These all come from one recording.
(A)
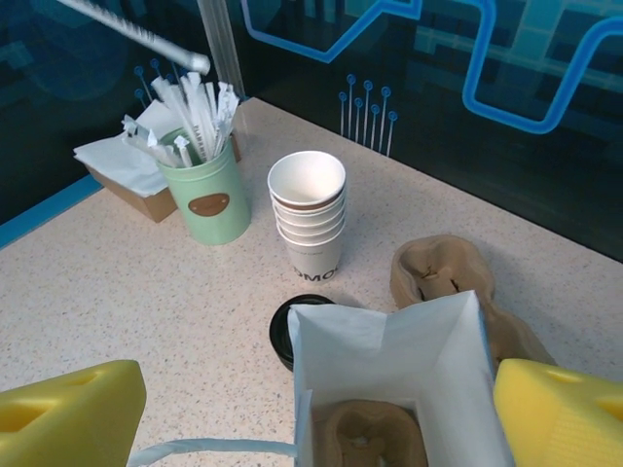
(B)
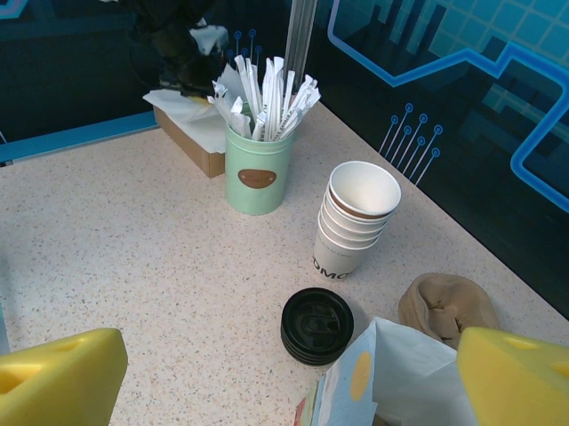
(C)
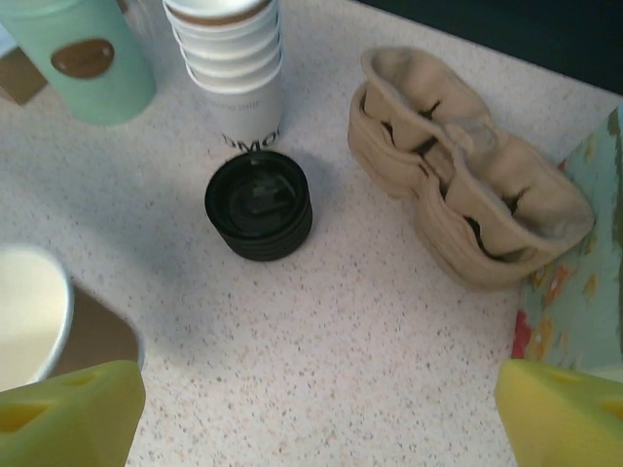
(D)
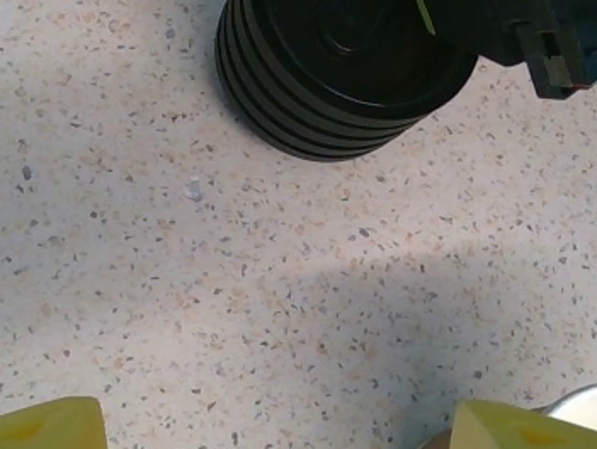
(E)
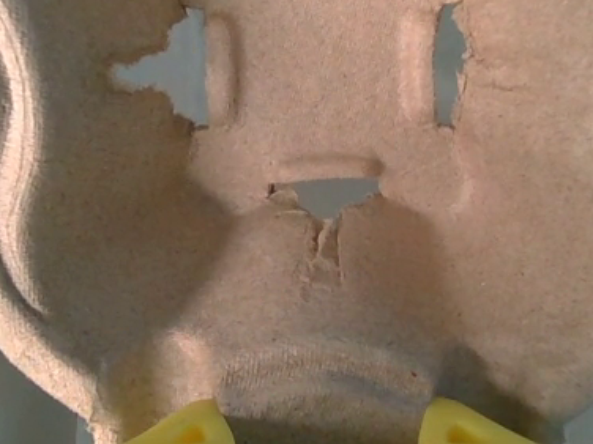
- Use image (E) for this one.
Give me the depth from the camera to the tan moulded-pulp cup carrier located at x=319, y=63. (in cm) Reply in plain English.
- Maybe 10.8 centimetres.
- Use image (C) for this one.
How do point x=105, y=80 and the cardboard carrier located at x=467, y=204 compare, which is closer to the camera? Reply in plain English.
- The cardboard carrier located at x=467, y=204 is the nearer one.
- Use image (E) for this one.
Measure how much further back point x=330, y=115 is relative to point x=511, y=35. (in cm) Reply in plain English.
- by 2.0 centimetres
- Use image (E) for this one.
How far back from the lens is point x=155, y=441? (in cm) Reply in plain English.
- It's 8.0 centimetres away.
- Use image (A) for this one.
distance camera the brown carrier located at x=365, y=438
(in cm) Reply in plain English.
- Its depth is about 40.3 centimetres.
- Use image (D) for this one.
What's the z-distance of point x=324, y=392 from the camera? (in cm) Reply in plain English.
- Roughly 25.6 centimetres from the viewpoint.
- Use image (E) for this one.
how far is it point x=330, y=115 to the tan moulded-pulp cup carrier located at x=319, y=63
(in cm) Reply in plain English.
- That's roughly 0.9 centimetres.
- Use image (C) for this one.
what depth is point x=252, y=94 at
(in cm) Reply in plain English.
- Looks like 32.9 centimetres.
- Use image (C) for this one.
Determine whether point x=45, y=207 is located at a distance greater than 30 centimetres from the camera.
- Yes
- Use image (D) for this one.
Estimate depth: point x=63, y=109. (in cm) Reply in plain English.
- Roughly 25.5 centimetres from the viewpoint.
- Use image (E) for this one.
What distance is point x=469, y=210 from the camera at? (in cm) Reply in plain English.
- I'd say 10.5 centimetres.
